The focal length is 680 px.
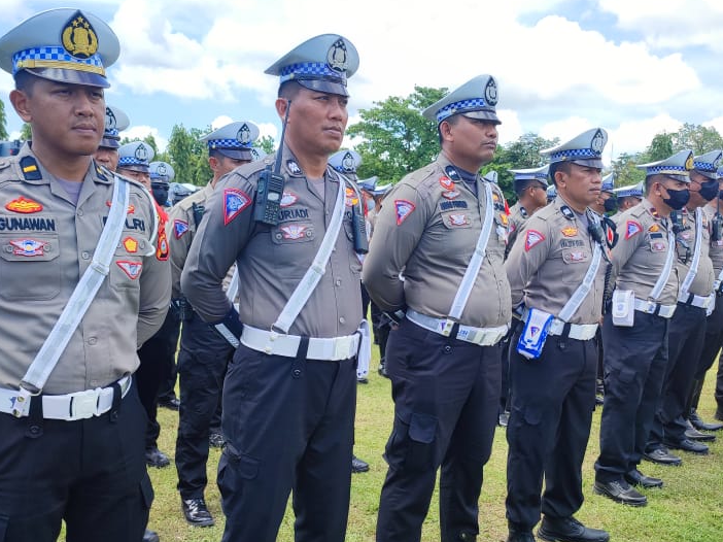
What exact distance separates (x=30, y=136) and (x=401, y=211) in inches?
71.5

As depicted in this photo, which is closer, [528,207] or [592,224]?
[592,224]

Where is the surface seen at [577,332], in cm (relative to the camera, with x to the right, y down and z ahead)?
(136, 39, 425)

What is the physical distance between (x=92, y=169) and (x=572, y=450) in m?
3.38

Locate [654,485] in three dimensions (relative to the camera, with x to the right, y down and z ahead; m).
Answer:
(2.45, 1.79, 5.57)

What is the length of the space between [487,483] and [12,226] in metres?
4.36

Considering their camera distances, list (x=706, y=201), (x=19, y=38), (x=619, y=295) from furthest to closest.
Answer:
1. (x=706, y=201)
2. (x=619, y=295)
3. (x=19, y=38)

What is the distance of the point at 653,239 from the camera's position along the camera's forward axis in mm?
5607

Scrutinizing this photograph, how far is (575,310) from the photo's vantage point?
4.25 meters

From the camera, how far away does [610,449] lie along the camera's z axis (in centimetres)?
529

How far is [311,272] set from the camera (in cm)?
297

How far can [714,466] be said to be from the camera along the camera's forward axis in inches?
242

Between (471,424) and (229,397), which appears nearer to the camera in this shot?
(229,397)

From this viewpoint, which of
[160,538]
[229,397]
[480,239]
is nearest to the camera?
[229,397]

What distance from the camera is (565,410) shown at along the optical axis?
4368mm

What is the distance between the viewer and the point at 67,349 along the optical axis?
7.41 feet

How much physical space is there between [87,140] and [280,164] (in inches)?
36.1

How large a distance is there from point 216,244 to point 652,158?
6288cm

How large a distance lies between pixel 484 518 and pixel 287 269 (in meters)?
2.85

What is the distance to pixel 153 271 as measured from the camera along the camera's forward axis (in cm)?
273

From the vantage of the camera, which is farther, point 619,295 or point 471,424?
point 619,295

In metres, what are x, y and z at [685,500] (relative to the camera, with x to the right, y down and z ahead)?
(2.59, 1.83, 5.33)

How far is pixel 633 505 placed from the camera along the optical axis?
514 centimetres
